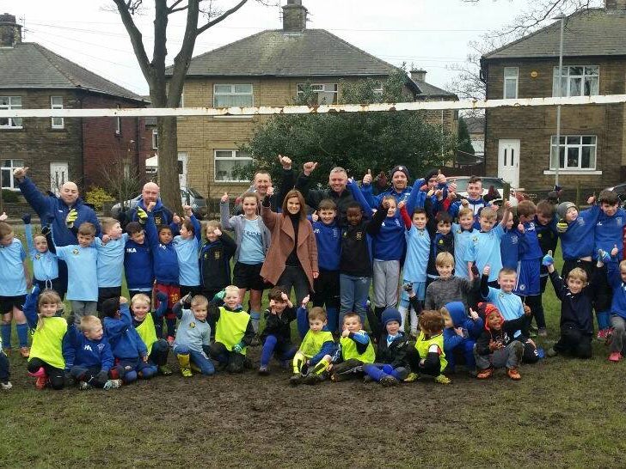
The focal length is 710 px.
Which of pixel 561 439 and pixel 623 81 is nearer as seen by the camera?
pixel 561 439

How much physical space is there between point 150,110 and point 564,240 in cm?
495

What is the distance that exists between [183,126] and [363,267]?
26912mm

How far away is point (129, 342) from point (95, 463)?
2.16m

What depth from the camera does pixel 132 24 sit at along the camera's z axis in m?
20.0

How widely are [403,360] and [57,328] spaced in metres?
3.32

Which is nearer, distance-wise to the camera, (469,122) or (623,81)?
(623,81)

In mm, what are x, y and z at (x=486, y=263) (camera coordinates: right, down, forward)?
(1917, 319, 7820)

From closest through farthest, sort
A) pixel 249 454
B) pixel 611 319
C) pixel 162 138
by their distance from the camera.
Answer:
pixel 249 454
pixel 611 319
pixel 162 138

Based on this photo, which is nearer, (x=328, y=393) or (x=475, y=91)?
(x=328, y=393)

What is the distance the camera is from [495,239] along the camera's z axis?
26.0ft

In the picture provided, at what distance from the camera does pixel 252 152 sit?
23938 mm

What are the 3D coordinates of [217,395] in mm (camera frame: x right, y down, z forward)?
(-856, 1440, 6312)

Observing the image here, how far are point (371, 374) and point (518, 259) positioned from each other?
2.56 metres

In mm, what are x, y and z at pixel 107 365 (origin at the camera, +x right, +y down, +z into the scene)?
(-1945, 1238, 6676)

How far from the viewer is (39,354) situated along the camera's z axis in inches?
260

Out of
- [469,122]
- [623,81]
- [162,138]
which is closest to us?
[162,138]

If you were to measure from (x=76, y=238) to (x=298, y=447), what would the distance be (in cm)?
394

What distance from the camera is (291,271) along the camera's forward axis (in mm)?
7582

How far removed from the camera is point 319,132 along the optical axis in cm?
2128

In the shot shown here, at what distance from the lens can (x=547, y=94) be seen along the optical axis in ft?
102

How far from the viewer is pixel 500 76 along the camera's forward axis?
3106cm

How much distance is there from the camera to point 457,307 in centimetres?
688
